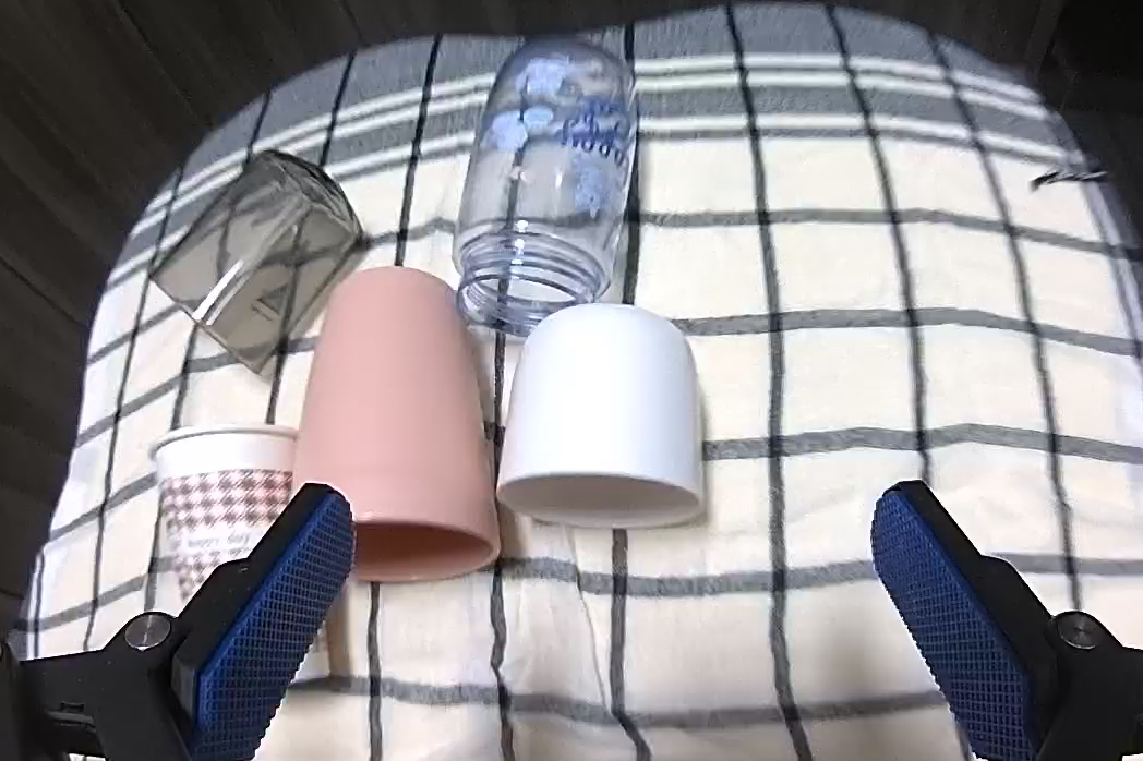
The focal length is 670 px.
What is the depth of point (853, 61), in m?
0.35
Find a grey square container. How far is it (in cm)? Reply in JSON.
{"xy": [259, 260], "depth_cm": 27.7}
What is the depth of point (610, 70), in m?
0.28
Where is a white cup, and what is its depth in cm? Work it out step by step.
Position in the image: (604, 412)
Edges: (506, 416), (704, 416)
Span in pixels = 704 - 506 = 198 px
Physical span: about 6.4 cm
Distance from the camera = focal length * physical span / span in pixels = 670 * 6.4 / 198 = 21.7 cm
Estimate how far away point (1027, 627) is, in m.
0.07
